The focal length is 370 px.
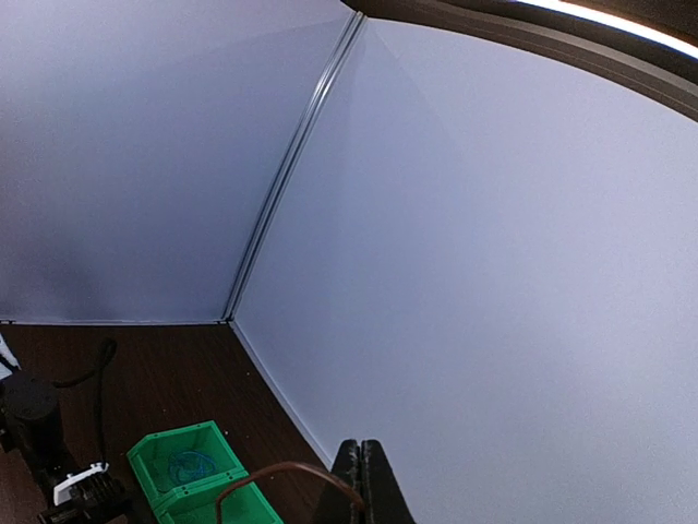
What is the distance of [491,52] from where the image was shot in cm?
58.2

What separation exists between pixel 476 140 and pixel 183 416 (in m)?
0.798

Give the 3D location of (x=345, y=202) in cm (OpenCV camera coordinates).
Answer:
(-2.0, -12.5, 80.6)

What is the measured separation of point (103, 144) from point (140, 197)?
155 mm

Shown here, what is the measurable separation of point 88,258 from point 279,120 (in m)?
0.576

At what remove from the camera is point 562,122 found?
1.633 ft

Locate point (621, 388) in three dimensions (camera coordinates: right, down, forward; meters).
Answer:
(0.386, 0.185, 0.417)

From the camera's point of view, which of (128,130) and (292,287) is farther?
(292,287)

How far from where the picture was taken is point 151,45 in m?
0.572

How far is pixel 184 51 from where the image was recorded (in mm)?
624

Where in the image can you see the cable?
(286, 465)

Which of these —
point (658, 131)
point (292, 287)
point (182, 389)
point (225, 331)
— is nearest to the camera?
point (658, 131)

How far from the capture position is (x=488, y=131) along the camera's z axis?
589mm

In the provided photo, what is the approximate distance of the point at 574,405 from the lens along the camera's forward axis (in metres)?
0.461

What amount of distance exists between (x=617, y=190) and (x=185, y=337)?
1.000 metres

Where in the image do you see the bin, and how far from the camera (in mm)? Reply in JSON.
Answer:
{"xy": [185, 442], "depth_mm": 594}

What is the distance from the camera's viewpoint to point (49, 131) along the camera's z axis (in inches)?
20.67

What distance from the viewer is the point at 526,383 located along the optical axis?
519 mm

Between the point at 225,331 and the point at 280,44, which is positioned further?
the point at 225,331
